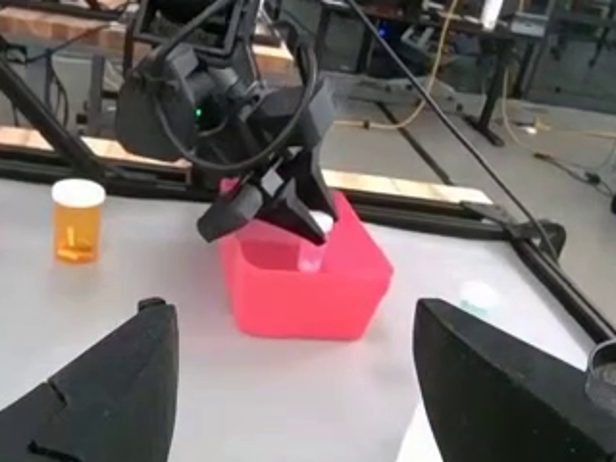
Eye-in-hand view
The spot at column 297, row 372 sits 0.48 meters from the camera.
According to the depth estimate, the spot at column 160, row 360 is 0.09 meters from the camera.
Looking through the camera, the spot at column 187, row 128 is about 0.44 meters away.
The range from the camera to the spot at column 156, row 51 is 0.44 meters.
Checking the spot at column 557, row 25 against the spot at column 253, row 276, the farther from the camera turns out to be the spot at column 557, row 25.
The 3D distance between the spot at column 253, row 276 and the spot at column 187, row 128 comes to 0.12 meters.
